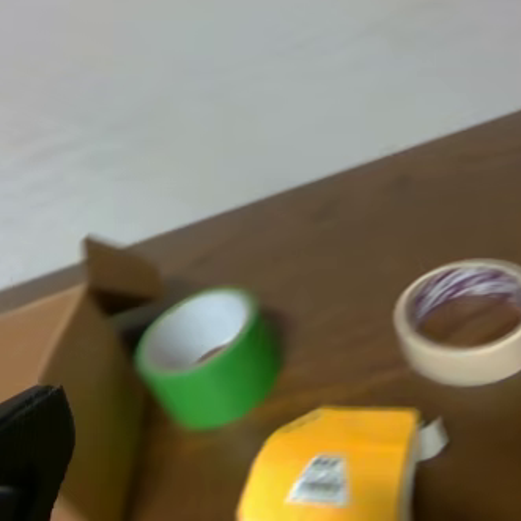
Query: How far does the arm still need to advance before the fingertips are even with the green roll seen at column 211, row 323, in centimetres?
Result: 25.9
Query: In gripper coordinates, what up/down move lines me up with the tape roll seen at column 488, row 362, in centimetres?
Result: 11.5 down
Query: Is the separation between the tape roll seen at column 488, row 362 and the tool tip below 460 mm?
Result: yep
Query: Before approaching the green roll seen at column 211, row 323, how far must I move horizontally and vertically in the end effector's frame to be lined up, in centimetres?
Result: 7.8 left, 15.5 down
